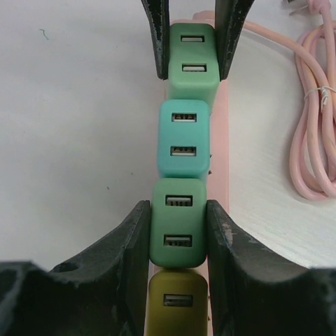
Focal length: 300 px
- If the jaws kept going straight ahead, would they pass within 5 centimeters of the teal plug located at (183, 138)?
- yes
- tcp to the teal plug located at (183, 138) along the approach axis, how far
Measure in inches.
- About 1.0 inches.
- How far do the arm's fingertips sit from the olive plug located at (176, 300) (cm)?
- Roughly 4.4 centimeters.
